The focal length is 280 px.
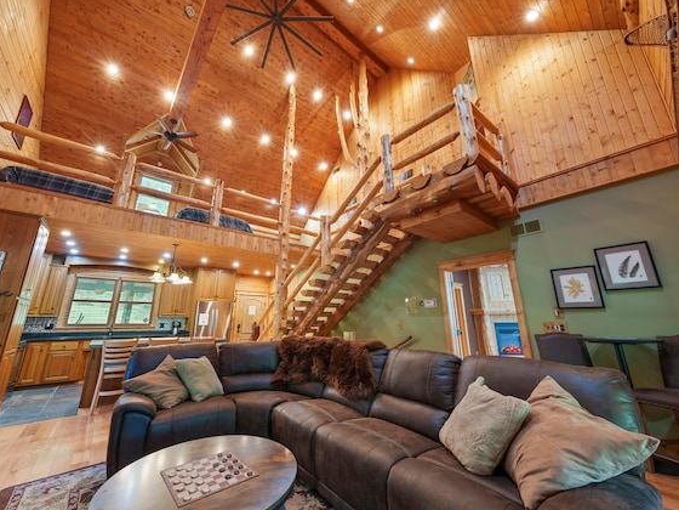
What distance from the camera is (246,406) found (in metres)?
2.69

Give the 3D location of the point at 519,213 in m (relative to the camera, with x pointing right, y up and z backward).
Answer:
(2.30, 0.54, -3.78)

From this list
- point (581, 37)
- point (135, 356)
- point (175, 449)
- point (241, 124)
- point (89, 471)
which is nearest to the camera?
point (175, 449)

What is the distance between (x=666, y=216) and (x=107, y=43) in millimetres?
9129

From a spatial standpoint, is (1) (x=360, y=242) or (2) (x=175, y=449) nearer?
(2) (x=175, y=449)

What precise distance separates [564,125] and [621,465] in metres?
3.82

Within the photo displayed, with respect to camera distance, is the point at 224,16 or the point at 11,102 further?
the point at 224,16

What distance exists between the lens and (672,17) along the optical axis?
6.15 feet

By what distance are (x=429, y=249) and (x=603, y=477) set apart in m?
3.63

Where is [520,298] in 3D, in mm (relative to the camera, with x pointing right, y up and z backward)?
(2226, -531, -3637)

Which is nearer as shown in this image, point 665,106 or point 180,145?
point 665,106

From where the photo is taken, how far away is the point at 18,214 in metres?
3.44

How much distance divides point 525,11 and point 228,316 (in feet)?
26.7

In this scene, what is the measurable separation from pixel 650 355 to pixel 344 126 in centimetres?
782

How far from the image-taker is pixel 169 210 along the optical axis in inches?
260

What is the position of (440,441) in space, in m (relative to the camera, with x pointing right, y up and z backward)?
(0.66, -1.22, -1.91)

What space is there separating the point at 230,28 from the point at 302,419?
25.4ft

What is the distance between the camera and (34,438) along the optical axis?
113 inches

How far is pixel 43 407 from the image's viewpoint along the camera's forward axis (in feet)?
12.7

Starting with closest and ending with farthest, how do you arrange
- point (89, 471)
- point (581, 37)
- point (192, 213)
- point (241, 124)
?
point (89, 471) < point (581, 37) < point (192, 213) < point (241, 124)

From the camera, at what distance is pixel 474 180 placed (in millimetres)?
2854

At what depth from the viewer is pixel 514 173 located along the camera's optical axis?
399cm

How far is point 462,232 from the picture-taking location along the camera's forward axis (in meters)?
3.93
